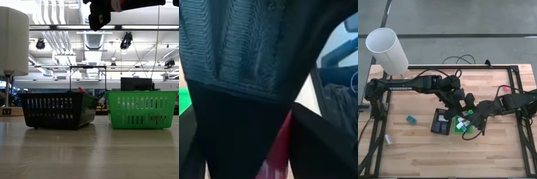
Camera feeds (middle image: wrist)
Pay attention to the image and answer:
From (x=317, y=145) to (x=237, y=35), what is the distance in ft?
0.123

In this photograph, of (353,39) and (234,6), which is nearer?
(234,6)

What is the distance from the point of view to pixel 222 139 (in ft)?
0.260

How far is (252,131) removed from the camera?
7.7cm

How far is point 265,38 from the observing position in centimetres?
6.3

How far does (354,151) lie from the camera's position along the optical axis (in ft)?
0.242

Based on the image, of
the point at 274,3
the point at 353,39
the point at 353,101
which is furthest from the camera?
the point at 353,39

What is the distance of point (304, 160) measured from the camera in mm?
91

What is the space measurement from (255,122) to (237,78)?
13 mm

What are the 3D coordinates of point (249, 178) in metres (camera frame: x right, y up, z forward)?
(-0.006, -0.025, 0.088)

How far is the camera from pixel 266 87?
2.71 inches

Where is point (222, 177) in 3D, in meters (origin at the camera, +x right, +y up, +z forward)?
(-0.014, -0.026, 0.088)

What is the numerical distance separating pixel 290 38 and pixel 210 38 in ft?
0.056

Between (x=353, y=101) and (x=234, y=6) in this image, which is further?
(x=353, y=101)

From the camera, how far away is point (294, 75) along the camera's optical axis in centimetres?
6.6

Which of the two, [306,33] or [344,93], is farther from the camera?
[344,93]

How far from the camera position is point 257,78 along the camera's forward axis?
0.222 ft

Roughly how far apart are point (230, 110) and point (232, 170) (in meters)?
0.022

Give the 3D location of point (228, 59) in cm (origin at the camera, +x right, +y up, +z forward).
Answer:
(-0.9, 0.7, 6.6)

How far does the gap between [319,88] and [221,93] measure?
0.443 meters

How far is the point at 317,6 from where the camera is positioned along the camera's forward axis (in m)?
0.057

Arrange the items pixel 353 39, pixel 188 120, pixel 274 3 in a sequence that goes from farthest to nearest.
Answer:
1. pixel 353 39
2. pixel 188 120
3. pixel 274 3
